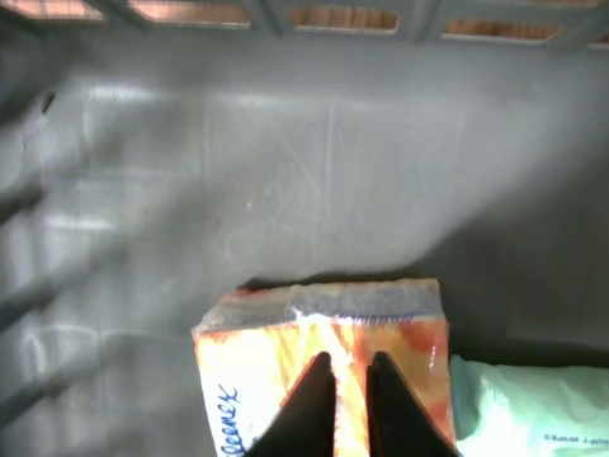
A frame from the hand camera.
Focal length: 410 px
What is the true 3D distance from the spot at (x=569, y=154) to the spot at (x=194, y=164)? 11.6 centimetres
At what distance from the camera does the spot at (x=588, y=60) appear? 11.0 centimetres
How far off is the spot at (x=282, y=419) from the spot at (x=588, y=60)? 12.4 centimetres
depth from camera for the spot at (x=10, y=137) 13.9 centimetres
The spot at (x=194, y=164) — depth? 13.5 centimetres
